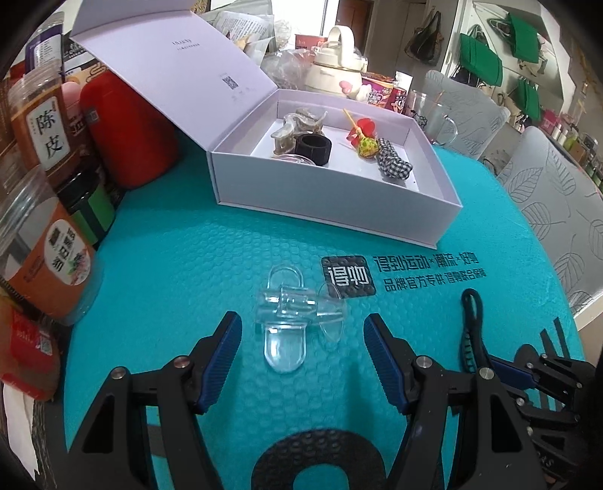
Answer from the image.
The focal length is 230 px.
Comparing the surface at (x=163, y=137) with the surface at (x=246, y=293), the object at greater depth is the surface at (x=163, y=137).
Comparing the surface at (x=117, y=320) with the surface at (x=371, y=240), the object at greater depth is the surface at (x=371, y=240).
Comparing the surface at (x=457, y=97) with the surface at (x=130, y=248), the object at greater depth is the surface at (x=457, y=97).
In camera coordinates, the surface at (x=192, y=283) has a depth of 159 millimeters.
